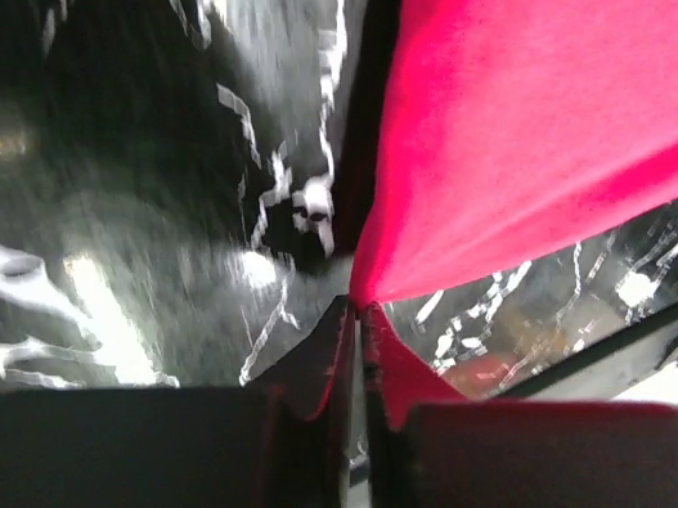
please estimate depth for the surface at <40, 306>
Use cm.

Looks like 11.6 centimetres.

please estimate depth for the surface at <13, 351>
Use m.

Maybe 0.121 metres.

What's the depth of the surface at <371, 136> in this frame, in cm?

Somewhere near 12.3 centimetres.

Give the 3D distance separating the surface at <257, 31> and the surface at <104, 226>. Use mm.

They're about 52 millimetres apart.

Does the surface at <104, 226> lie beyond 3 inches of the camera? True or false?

true

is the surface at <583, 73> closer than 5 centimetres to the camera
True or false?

false

